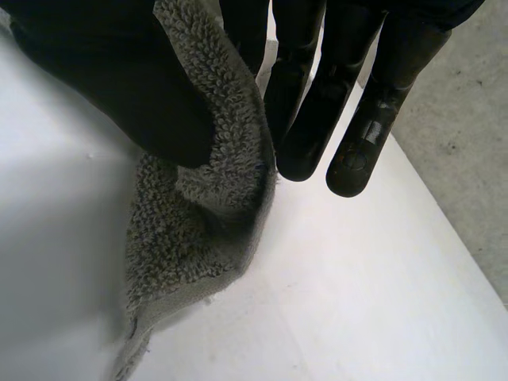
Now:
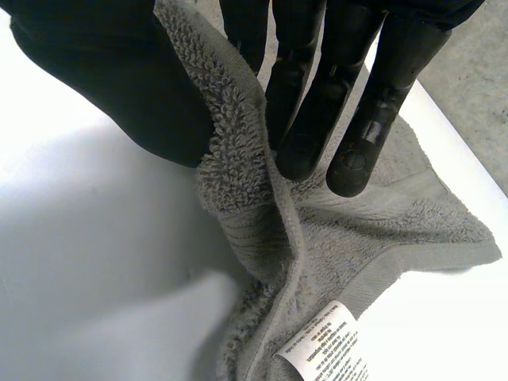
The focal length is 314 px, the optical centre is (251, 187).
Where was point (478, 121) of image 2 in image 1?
[427, 151]
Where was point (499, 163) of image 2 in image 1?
[445, 192]
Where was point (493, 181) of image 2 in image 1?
[439, 208]
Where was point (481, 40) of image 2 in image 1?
[431, 76]
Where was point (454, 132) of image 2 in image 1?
[406, 160]
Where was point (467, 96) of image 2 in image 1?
[418, 127]
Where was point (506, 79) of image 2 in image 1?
[451, 115]
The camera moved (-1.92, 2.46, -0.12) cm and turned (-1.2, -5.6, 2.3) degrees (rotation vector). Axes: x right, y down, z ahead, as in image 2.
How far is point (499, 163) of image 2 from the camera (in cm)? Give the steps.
Same point in image 1: (445, 192)
Lens distortion: small
With the camera's turn undone = (445, 192) rotated by (1.2, 5.6, -2.3) degrees = (490, 177)
Shift in y = 177 - 163 = 14 px
Pixels from centre = 177 - 187 = -10 px
Depth = (focal length × move down - pixels from centre × move ahead) / shift = (314 × 2.46 - (-10) × (-0.12)) / 14 = (772.44 - 1.2) / 14 = 771.24 / 14 = 55.1 cm
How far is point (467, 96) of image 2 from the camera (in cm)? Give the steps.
Same point in image 1: (418, 127)
Lens distortion: small
With the camera's turn undone = (418, 127) rotated by (1.2, 5.6, -2.3) degrees = (458, 109)
Shift in y = 109 - 96 = 13 px
Pixels from centre = 109 - 187 = -78 px
Depth = (focal length × move down - pixels from centre × move ahead) / shift = (314 × 2.46 - (-78) × (-0.12)) / 13 = (772.44 - 9.36) / 13 = 763.08 / 13 = 58.7 cm
